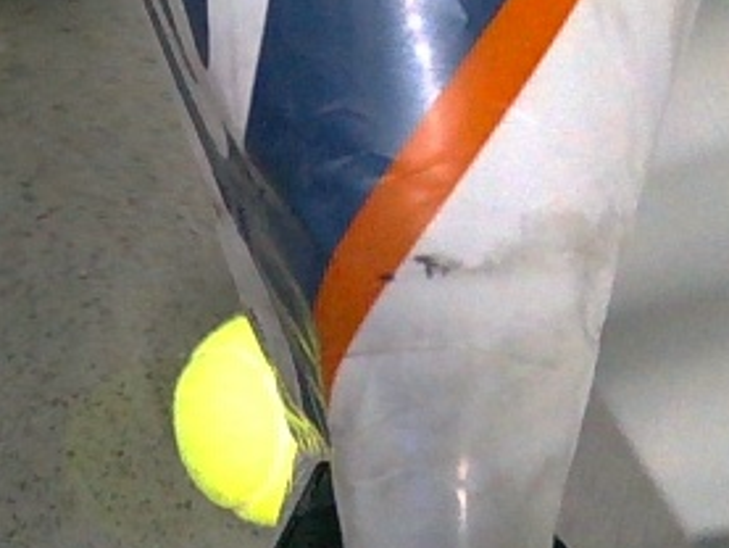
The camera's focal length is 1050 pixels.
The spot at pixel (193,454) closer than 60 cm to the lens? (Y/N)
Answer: Y
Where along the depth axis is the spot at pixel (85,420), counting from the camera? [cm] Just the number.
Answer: 31.6
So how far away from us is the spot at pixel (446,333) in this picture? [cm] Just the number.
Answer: 6.7
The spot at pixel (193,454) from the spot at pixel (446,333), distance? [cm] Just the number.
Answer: 25.7
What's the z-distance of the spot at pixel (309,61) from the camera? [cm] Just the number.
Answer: 7.0
